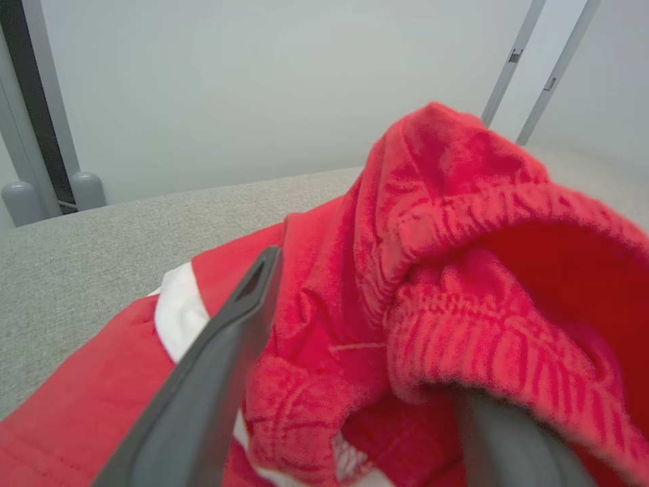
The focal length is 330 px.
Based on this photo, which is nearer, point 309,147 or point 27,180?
point 27,180

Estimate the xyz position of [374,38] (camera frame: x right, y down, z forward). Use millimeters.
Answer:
(94, -386, 607)

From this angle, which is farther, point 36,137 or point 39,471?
point 36,137

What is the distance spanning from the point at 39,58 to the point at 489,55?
0.90 meters

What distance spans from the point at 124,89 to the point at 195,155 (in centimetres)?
13.9

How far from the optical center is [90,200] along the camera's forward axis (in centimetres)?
51.7

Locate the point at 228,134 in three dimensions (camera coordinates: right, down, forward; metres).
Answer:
(-0.165, -0.188, 0.582)

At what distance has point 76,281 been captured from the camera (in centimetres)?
22.5

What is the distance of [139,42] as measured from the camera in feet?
1.43

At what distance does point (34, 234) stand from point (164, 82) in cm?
30.7

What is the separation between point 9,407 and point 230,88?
0.49 meters

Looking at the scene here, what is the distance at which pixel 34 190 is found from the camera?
1.555ft

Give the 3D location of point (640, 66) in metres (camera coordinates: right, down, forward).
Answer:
(0.671, -0.378, 0.617)

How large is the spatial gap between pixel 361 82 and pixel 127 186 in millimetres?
466

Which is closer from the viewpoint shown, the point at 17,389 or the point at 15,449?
the point at 15,449

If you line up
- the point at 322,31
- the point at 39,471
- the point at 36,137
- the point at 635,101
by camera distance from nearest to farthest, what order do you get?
the point at 39,471 < the point at 36,137 < the point at 322,31 < the point at 635,101

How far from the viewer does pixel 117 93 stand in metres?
0.46

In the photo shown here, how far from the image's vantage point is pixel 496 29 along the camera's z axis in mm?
750

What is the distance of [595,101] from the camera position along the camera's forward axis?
709 millimetres

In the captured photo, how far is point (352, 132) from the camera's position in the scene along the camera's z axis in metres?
0.72

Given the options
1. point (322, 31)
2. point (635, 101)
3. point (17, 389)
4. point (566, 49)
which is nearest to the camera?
point (17, 389)

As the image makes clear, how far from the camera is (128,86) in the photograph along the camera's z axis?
1.509 feet

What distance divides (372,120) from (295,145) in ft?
0.65
